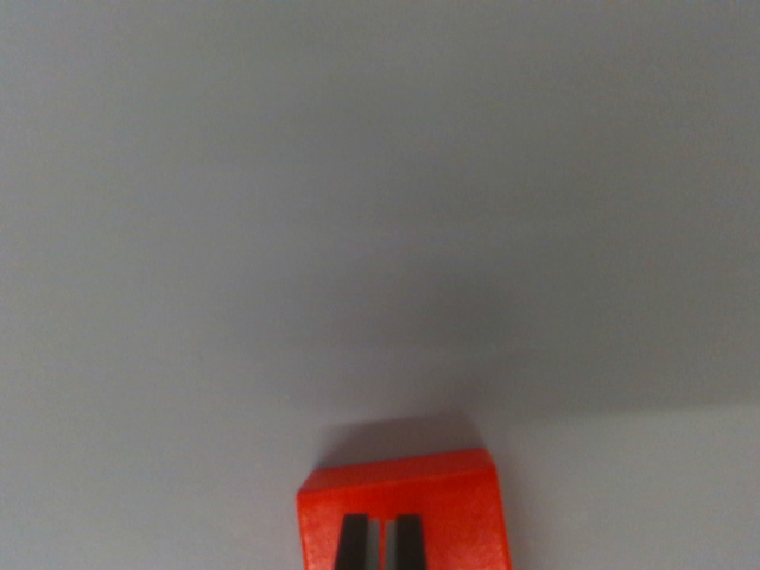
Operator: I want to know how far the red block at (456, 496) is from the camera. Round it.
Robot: 6 inches
